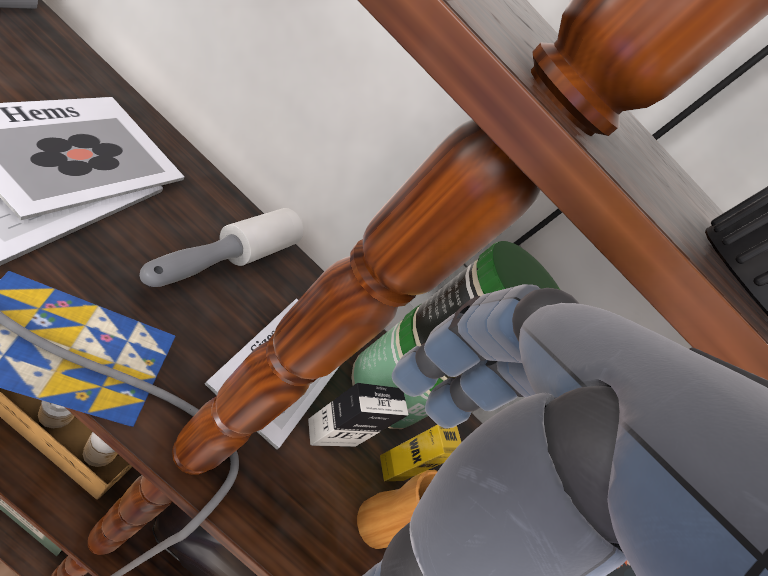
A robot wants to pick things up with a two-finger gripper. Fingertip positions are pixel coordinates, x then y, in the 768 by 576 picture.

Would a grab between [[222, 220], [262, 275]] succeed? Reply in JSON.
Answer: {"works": true}

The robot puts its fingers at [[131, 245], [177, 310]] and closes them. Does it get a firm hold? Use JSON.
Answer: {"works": false, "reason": "off_balance"}

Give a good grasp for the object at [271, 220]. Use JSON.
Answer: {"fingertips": [[215, 220], [257, 275]]}

